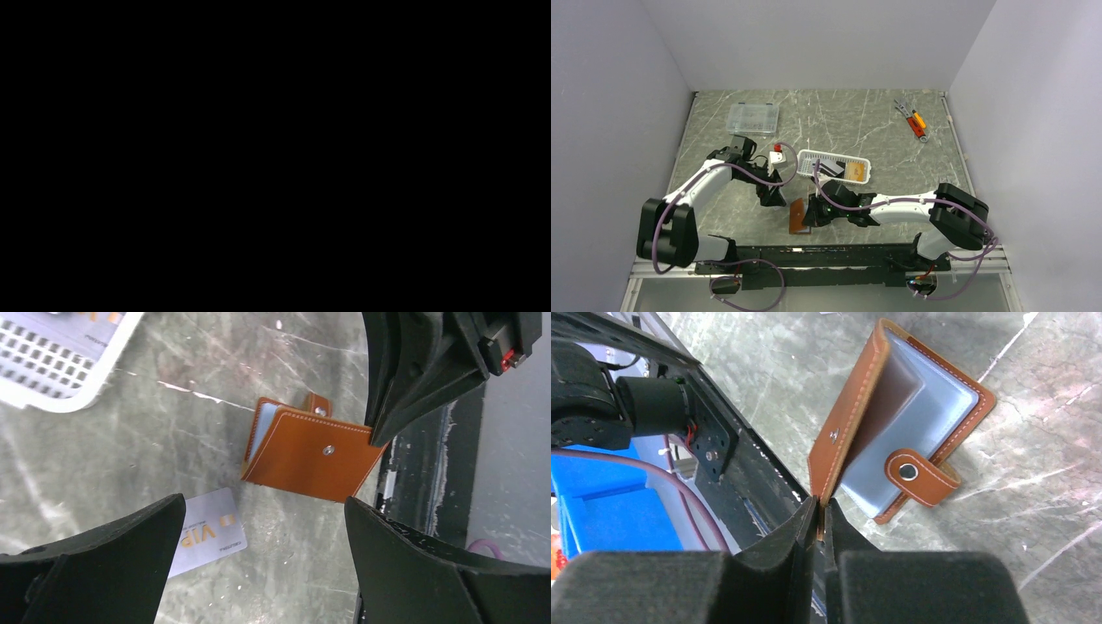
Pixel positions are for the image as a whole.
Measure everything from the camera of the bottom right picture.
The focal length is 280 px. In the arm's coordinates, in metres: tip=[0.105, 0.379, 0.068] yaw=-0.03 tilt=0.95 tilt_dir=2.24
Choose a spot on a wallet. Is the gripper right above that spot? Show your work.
Wallet: at (914, 409)
Going straight down, the gripper lands at: (860, 488)
Gap right in the picture ≈ 0.034 m
Gap up in the picture ≈ 0.048 m
Picture right, in the arm's axes = (cos(yaw), sin(yaw)) = (cos(-0.03), sin(-0.03)) = (1.000, -0.030)
Picture up, in the arm's axes = (-sin(yaw), cos(yaw)) = (0.030, 1.000)
Move = gap right × picture right + gap up × picture up = 0.034 × (1.000, -0.030) + 0.048 × (0.030, 1.000) = (0.035, 0.047) m
New position = tip + move = (0.105, 0.379) + (0.035, 0.047) = (0.140, 0.426) m
Distance to move = √(0.035² + 0.047²) = 0.059 m
Lined up (within 0.02 m)? 0.059 ≥ 0.02, so no
